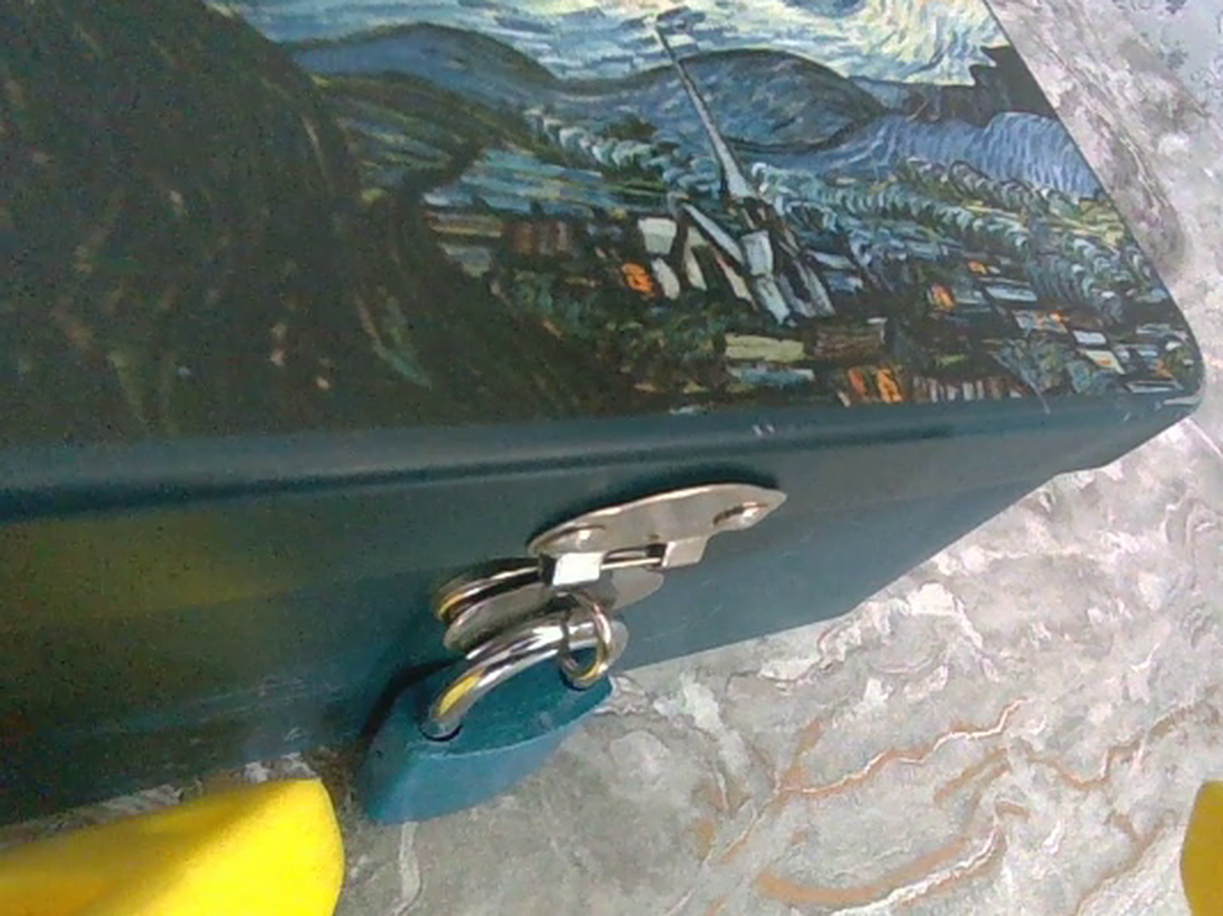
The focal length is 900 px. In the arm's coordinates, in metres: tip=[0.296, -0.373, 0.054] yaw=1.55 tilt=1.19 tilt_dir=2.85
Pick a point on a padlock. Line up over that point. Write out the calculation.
Padlock: at (483, 738)
Going straight down, the gripper lands at: (589, 899)
Offset right in the image ≈ -0.026 m
Offset up in the image ≈ 0.007 m
Image right, in the arm's axes = (cos(yaw), sin(yaw)) = (cos(1.55), sin(1.55)) = (0.021, 1.000)
Image up, in the arm's axes = (-sin(yaw), cos(yaw)) = (-1.000, 0.021)
Move = offset right · image right + offset up · image up = -0.026 · (0.021, 1.000) + 0.007 · (-1.000, 0.021) = (-0.008, -0.026) m
Target = tip + move = (0.296, -0.373) + (-0.008, -0.026) = (0.288, -0.399) m
Length of the move = √((-0.008)² + (-0.026)²) = 0.027 m
Already lined up (within 0.02 m)? 0.027 ≥ 0.02, so no
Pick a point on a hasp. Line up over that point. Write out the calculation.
Hasp: at (655, 531)
Going straight down, the gripper lands at: (589, 899)
Offset right in the image ≈ -0.024 m, after correcting for the viewing angle (in raw pixels, the point is right of the landing spot)
Offset up in the image ≈ 0.015 m
Image right, in the arm's axes = (cos(yaw), sin(yaw)) = (cos(1.55), sin(1.55)) = (0.021, 1.000)
Image up, in the arm's axes = (-sin(yaw), cos(yaw)) = (-1.000, 0.021)
Move = offset right · image right + offset up · image up = -0.024 · (0.021, 1.000) + 0.015 · (-1.000, 0.021) = (-0.016, -0.024) m
Target = tip + move = (0.296, -0.373) + (-0.016, -0.024) = (0.280, -0.397) m
Length of the move = √((-0.016)² + (-0.024)²) = 0.029 m
Already lined up (within 0.02 m)? 0.029 ≥ 0.02, so no
